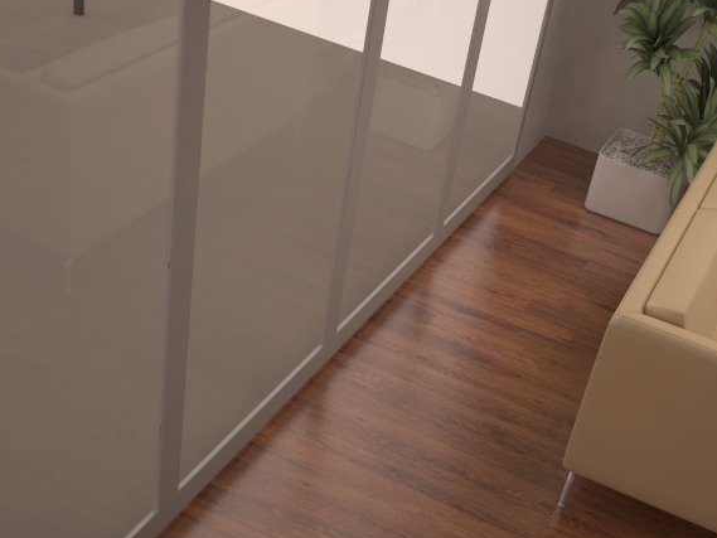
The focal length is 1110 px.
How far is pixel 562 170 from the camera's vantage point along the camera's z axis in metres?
5.94

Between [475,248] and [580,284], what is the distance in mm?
507

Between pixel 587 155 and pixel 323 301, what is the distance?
2709 millimetres

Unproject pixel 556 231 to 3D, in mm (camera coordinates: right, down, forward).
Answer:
(963, -184, 5368)

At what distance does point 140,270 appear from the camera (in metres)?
2.73

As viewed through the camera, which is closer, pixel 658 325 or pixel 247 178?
pixel 247 178

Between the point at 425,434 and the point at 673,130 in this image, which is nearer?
the point at 425,434

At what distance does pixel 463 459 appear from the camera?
12.7ft

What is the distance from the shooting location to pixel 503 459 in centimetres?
390

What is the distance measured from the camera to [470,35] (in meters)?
4.38

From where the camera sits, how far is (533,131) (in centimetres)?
598

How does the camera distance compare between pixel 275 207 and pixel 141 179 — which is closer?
pixel 141 179

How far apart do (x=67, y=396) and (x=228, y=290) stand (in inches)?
27.5

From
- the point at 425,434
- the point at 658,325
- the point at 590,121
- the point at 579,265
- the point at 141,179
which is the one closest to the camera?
the point at 141,179

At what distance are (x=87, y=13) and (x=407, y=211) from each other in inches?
93.7

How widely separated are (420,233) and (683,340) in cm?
168

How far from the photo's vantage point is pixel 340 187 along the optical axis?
3719 mm

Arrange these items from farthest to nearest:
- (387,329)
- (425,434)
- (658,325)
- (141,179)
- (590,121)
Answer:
(590,121) → (387,329) → (425,434) → (658,325) → (141,179)

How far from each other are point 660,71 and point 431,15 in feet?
5.26

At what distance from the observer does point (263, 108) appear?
3017mm

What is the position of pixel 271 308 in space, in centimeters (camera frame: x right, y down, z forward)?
(-27, 12, 355)

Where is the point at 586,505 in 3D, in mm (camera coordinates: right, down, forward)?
(783, 815, 3751)

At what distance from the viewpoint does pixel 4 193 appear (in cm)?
217
